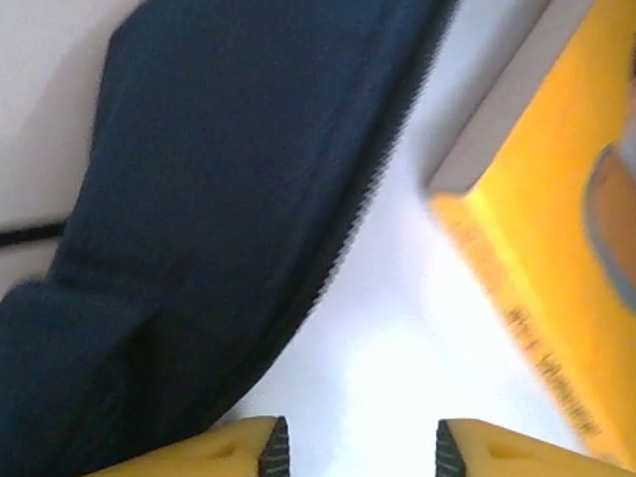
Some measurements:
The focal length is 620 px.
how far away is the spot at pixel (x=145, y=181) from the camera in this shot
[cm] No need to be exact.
Its depth is about 9cm.
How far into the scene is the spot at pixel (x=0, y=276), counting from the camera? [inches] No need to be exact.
That's 4in.
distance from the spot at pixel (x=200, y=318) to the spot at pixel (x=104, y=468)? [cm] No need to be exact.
That's roughly 2cm.
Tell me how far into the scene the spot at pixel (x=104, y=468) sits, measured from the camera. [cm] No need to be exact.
The spot at pixel (x=104, y=468) sits about 8cm away.
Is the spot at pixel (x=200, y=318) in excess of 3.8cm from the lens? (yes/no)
Yes
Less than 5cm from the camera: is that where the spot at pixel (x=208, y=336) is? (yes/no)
No
